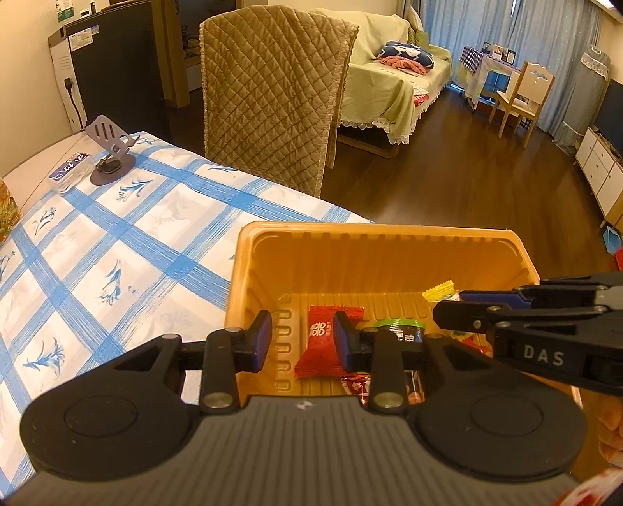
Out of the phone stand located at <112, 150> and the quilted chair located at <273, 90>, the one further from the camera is the quilted chair.
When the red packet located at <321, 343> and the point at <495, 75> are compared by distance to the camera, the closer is the red packet located at <321, 343>.
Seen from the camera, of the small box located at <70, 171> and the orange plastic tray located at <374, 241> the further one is the small box.
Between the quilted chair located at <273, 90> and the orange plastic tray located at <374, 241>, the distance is 0.608 m.
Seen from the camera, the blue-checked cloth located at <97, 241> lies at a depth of 0.294 m.
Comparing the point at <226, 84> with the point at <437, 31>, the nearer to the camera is the point at <226, 84>.
